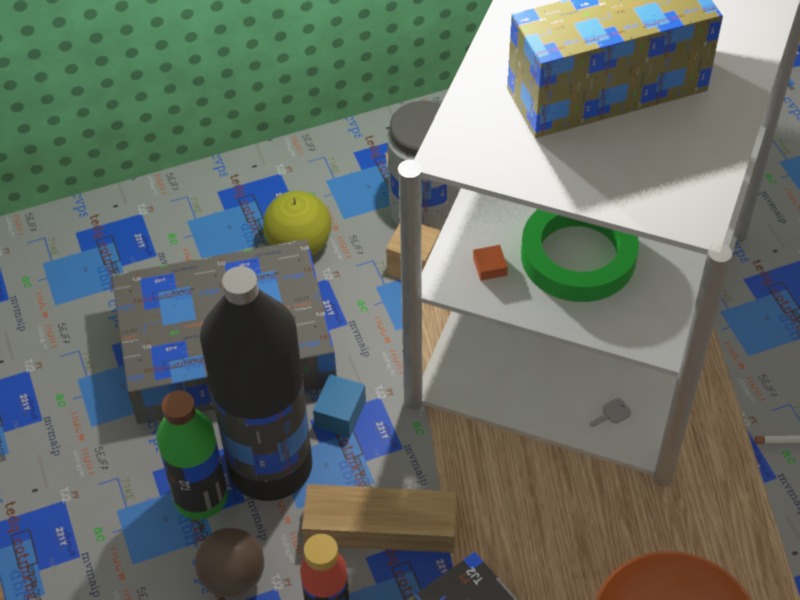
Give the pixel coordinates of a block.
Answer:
(381, 517)

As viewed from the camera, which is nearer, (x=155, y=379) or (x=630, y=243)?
(x=630, y=243)

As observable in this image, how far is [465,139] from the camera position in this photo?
4.250 feet

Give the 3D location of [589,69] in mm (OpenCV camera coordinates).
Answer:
(160, -195, 1248)

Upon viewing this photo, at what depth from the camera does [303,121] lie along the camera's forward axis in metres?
1.921

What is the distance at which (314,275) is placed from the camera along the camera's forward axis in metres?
1.596

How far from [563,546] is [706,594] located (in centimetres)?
14.6

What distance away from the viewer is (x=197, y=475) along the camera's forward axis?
1.423m

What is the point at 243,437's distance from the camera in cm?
140.7

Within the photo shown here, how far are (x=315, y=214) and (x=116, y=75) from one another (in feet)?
1.022

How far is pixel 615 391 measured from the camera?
1566 mm

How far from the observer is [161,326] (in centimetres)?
155.8

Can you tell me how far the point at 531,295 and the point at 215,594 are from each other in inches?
16.40

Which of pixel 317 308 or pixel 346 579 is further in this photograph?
pixel 317 308

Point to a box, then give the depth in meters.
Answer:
(607, 58), 1.245 meters

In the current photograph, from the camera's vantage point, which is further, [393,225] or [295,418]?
[393,225]

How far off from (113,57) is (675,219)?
77.6 centimetres

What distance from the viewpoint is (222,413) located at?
139.3cm

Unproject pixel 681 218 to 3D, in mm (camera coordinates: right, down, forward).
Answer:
(236, -68, 1238)
